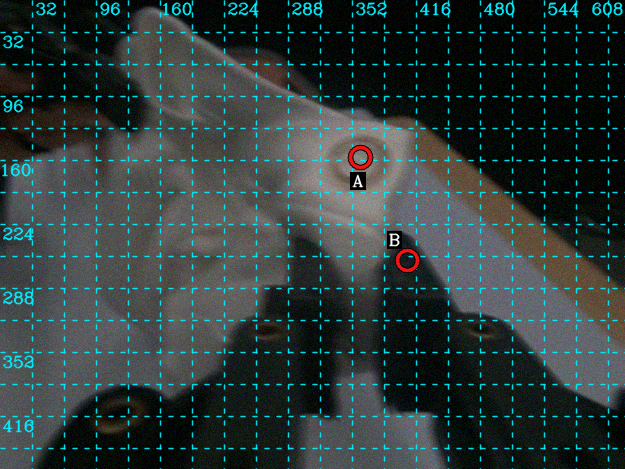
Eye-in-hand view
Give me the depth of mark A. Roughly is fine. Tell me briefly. Close to 0.10 m.
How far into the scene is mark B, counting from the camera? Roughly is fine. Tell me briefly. 0.09 m.
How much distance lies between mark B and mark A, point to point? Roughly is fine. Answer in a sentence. I'd say 0.03 m.
